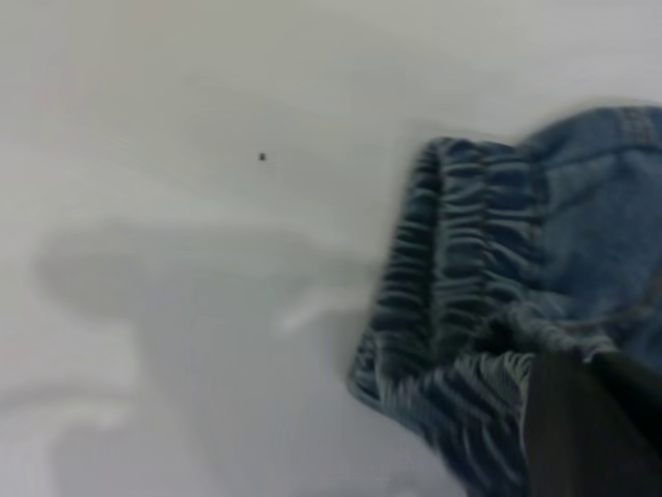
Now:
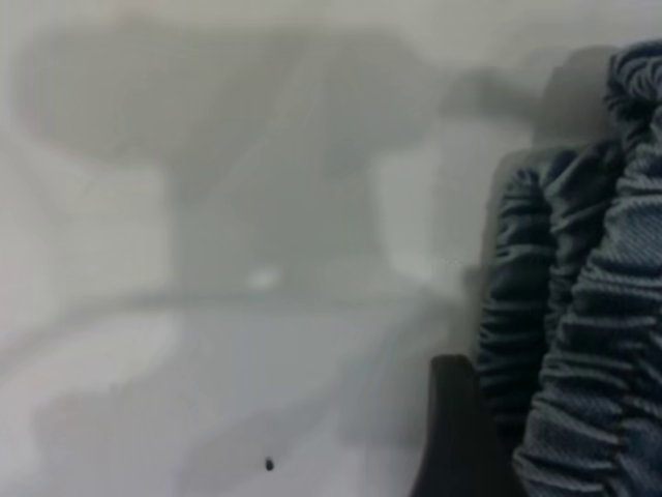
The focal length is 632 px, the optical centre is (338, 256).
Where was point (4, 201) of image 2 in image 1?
[169, 80]
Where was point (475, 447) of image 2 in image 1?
on the gripper
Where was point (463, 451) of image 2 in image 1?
on the gripper
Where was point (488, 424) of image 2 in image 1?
on the gripper
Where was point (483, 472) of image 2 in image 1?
on the gripper
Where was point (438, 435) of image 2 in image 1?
on the gripper
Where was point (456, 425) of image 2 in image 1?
on the gripper
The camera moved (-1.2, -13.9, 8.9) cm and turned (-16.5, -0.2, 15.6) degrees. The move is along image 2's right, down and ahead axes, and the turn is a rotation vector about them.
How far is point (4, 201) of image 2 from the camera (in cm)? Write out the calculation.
Match in image 1: (169, 80)
Lens distortion: small
With the camera's turn undone = (169, 80) rotated by (16.5, 0.2, -15.6) degrees = (78, -75)
Shift in y = -75 - 201 = -276 px
Pixels from centre = -75 - 256 = -331 px
Depth = (focal length * move down - pixels from centre * move ahead) / shift = (632 * (-13.9) - (-331) * 8.9) / (-276) = (-8784.8 - (-2945.9)) / (-276) = -5838.9 / (-276) = 21.2 cm
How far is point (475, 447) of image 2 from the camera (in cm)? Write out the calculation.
Match in image 1: it moves with the camera, so can't triangulate
Estimated depth: about 9.2 cm
